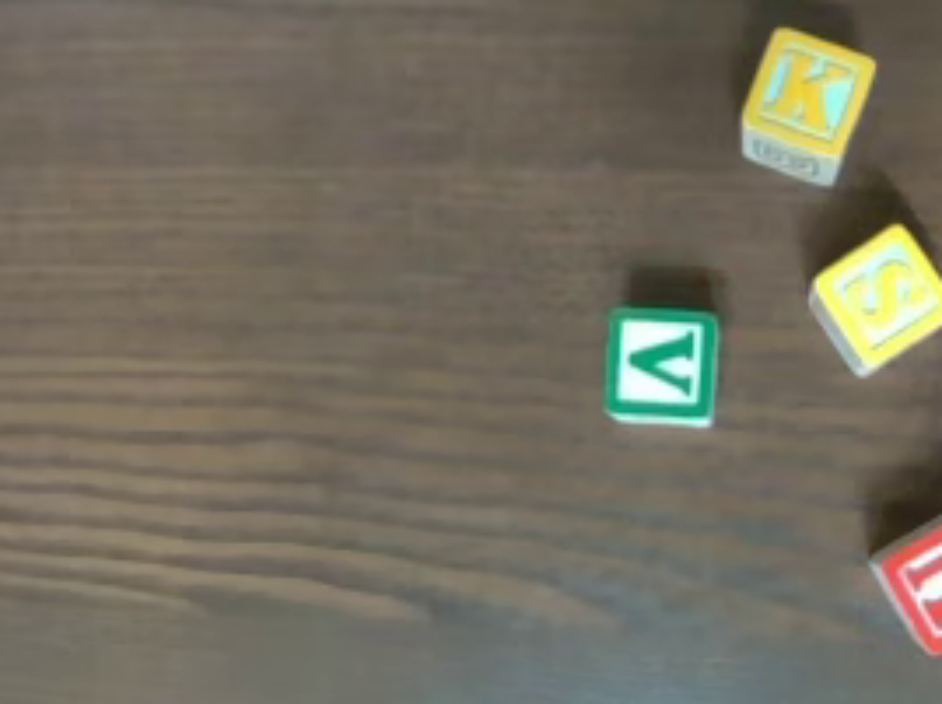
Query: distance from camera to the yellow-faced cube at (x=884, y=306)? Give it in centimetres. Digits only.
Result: 31.6
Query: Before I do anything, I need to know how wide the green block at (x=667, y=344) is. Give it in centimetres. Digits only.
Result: 3.0
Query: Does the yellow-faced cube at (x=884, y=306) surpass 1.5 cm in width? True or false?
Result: true
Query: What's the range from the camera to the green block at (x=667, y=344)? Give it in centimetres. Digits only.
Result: 32.2
